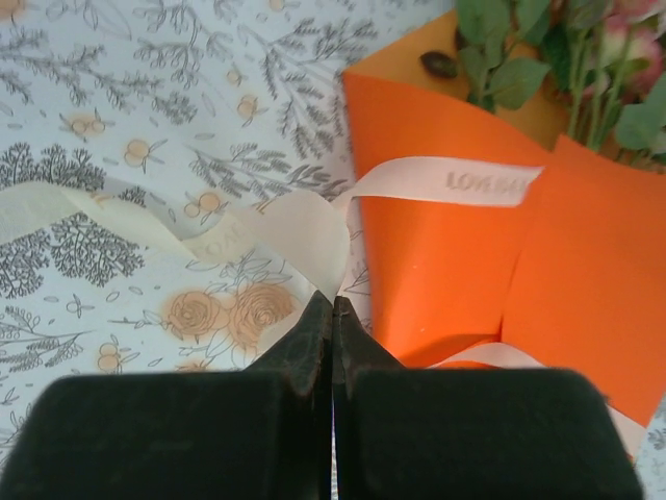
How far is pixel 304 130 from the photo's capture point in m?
0.26

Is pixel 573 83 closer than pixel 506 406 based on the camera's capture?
No

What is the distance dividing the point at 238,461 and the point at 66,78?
0.25m

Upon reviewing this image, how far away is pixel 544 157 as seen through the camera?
0.27m

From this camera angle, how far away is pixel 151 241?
0.764 feet

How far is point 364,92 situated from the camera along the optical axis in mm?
253

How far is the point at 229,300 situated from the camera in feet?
0.82

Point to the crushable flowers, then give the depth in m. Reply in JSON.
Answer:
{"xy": [500, 52], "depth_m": 0.259}

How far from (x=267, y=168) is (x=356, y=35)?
0.11m

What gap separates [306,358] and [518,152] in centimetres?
22.4

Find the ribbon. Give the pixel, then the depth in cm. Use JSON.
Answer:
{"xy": [458, 179], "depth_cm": 24.1}

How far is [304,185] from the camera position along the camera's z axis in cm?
26.3

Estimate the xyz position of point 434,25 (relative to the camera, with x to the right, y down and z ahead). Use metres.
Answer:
(0.075, -0.161, 0.289)

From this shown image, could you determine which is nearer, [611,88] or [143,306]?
[143,306]

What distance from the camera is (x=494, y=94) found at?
10.25 inches

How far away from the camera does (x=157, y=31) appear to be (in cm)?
22.8

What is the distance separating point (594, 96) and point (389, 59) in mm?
159

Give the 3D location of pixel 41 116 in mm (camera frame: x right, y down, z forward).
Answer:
(-151, -70, 211)
